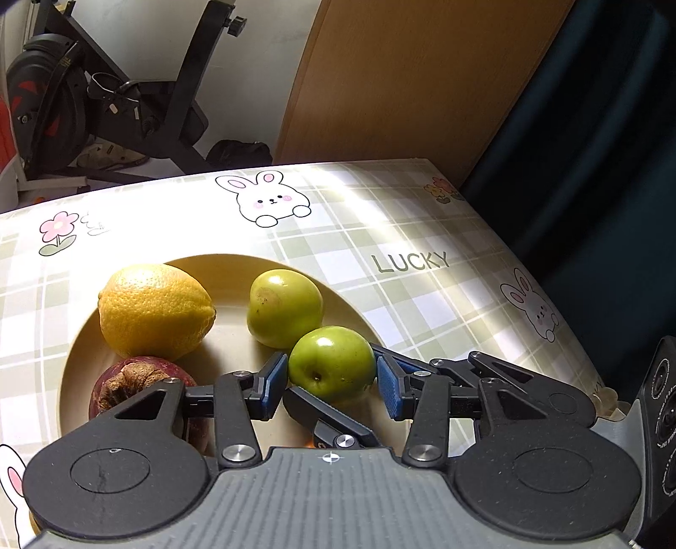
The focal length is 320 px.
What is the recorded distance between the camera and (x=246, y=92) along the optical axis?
91.0 centimetres

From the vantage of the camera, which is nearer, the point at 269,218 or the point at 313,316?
the point at 313,316

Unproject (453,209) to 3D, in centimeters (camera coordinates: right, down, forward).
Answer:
(15.6, -9.8, 37.5)

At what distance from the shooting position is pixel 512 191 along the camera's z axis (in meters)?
0.416

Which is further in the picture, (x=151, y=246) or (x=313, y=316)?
(x=151, y=246)

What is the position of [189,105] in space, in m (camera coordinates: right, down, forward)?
(-0.364, -0.463, 0.659)

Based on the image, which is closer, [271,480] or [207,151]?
[271,480]

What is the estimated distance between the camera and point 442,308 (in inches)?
10.33

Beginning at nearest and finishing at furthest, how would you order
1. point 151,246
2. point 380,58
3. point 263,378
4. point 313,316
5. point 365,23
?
point 263,378
point 313,316
point 151,246
point 365,23
point 380,58

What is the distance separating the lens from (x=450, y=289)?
11.06 inches

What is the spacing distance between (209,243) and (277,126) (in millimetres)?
976

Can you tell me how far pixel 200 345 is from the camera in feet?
0.578

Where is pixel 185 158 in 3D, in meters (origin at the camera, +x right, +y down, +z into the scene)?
(-0.412, -0.359, 0.774)

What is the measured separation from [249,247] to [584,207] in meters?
0.416

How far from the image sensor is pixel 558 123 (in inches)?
12.40

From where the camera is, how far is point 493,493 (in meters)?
0.045

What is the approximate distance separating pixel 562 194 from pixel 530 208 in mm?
60

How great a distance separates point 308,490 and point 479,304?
27.5 centimetres

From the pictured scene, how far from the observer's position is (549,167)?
351mm

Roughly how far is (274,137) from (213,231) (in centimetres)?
97.3

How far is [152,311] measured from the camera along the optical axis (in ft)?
0.422

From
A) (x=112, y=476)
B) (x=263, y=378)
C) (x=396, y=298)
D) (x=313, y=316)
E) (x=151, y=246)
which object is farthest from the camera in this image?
(x=396, y=298)

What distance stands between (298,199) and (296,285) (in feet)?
0.475
